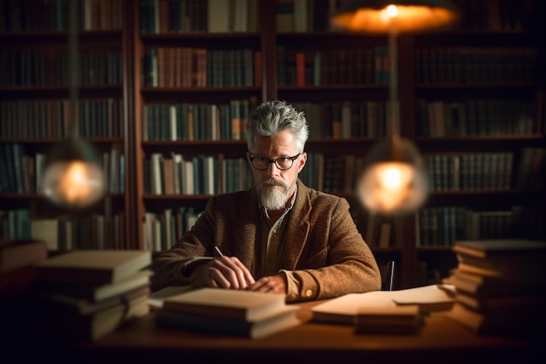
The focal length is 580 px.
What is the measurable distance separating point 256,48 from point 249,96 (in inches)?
12.9

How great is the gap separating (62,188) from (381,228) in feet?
8.83

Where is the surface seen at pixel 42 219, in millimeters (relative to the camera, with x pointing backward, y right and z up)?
(-3805, -1520, -247)

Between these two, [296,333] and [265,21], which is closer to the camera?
[296,333]

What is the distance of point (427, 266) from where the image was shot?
3795 mm

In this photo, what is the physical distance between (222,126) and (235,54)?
0.46 metres

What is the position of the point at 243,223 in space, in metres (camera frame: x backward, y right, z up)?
(-2.19, -0.11, -0.16)

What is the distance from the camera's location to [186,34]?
3.64 metres

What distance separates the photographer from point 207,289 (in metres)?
1.38

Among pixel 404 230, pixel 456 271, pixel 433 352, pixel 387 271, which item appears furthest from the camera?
pixel 404 230

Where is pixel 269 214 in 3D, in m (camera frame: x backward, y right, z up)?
(-2.24, -0.01, -0.13)

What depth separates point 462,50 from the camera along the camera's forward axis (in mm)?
3791

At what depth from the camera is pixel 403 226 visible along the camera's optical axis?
358 centimetres

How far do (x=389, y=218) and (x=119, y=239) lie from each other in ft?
5.65

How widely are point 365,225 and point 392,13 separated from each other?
2.24 metres

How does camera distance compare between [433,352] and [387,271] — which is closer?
[433,352]

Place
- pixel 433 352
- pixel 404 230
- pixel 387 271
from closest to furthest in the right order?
pixel 433 352 < pixel 387 271 < pixel 404 230

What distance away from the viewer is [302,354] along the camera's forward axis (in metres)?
1.09

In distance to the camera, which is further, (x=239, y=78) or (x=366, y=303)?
(x=239, y=78)

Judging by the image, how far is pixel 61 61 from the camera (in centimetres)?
372

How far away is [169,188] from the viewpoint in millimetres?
3688

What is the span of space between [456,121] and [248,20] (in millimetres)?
1454

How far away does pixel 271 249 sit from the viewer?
7.19 feet
